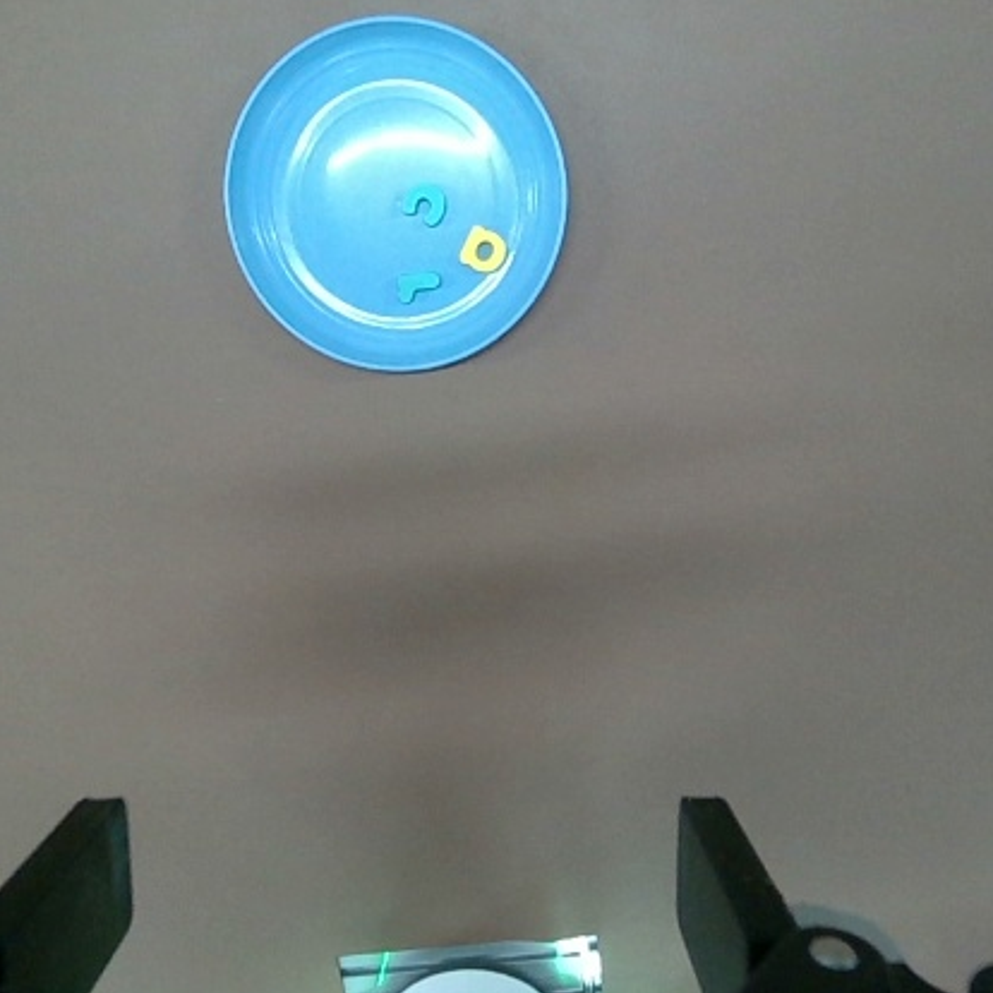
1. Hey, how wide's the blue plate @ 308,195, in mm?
around 198 mm
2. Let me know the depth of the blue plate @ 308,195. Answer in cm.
around 55.1 cm
